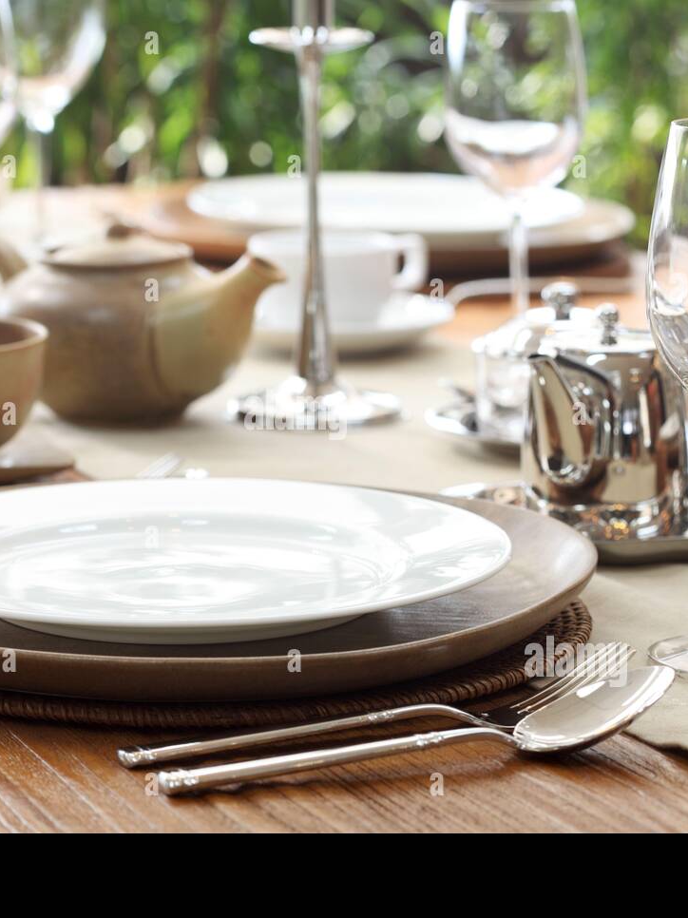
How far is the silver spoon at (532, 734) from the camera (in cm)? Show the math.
Edge pixels: (159, 793), (673, 682)
Real size parallel to the image plane ≈ 19.7 cm
Apparent size = sqrt((673 - 159)^2 + (793 - 682)^2) = 526 px
Focal length ≈ 3260 px
Distance = focal length * real size / apparent size = 3260 * 19.7 / 526 = 122.1 cm
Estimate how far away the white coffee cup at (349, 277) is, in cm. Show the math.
Edge pixels: (247, 249), (427, 250)
Real size parallel to the image plane ≈ 10.6 cm
Apparent size = sqrt((427 - 247)^2 + (250 - 249)^2) = 180 px
Distance = focal length * real size / apparent size = 3260 * 10.6 / 180 = 192.0 cm
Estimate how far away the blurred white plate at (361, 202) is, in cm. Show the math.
Edge pixels: (187, 197), (582, 209)
Real size parallel to the image plane ≈ 31.3 cm
Apparent size = sqrt((582 - 187)^2 + (209 - 197)^2) = 395 px
Distance = focal length * real size / apparent size = 3260 * 31.3 / 395 = 258.3 cm
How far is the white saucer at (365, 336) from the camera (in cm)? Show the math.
Edge pixels: (253, 344), (454, 314)
Real size parallel to the image plane ≈ 12.0 cm
Apparent size = sqrt((454 - 253)^2 + (344 - 314)^2) = 203 px
Distance = focal length * real size / apparent size = 3260 * 12.0 / 203 = 192.7 cm
